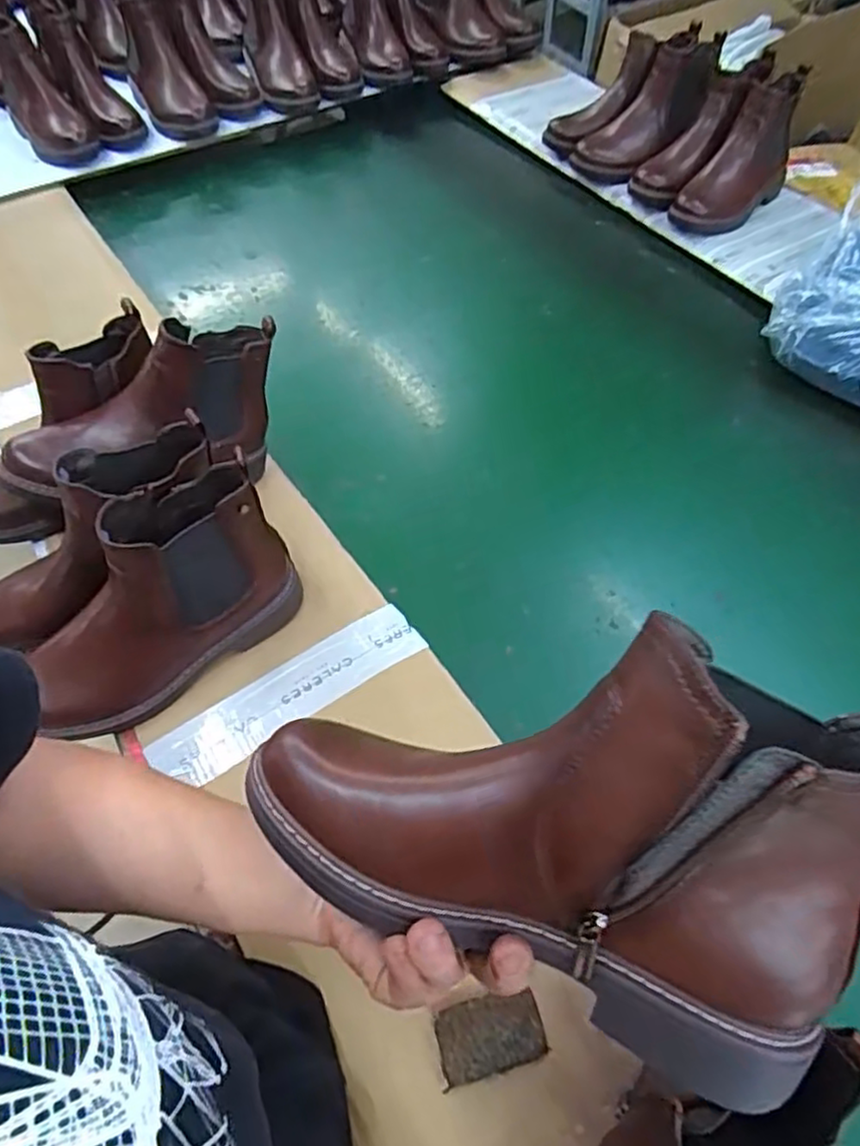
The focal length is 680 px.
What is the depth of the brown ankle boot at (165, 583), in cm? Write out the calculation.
Endpoints: (29, 663), (278, 534)
Actual span ≈ 23.2 cm
Apparent span = √((278 − 29)² + (663 − 534)²) = 280 px
Distance from the camera = focal length × actual span ÷ apparent span = 680 × 23.2 ÷ 280 = 56.3 cm
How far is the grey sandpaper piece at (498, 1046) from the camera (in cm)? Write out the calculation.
Endpoints: (439, 1051), (541, 1018)
Actual span ≈ 7.2 cm
Apparent span = √((541 − 439)² + (1051 − 1018)²) = 107 px
Distance from the camera = focal length × actual span ÷ apparent span = 680 × 7.2 ÷ 107 = 45.8 cm
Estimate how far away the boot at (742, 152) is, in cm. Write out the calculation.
Endpoints: (808, 68), (693, 234)
Actual span ≈ 29.8 cm
Apparent span = √((808 − 693)² + (234 − 68)²) = 202 px
Distance from the camera = focal length × actual span ÷ apparent span = 680 × 29.8 ÷ 202 = 100.3 cm
